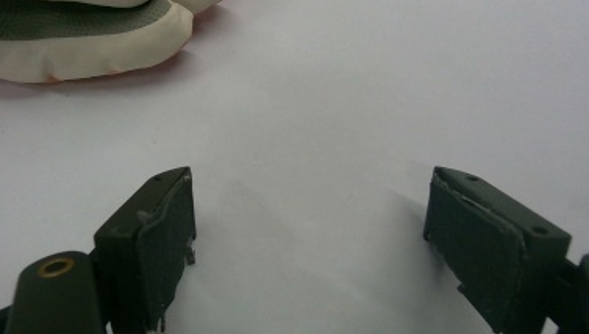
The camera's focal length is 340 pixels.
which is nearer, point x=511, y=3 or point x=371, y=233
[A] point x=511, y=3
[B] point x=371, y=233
B
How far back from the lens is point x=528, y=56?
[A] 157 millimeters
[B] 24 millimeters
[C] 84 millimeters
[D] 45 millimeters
A
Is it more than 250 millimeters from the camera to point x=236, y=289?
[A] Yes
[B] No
B
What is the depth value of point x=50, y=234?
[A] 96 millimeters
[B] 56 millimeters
A
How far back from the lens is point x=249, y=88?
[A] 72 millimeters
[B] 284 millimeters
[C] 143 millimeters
C
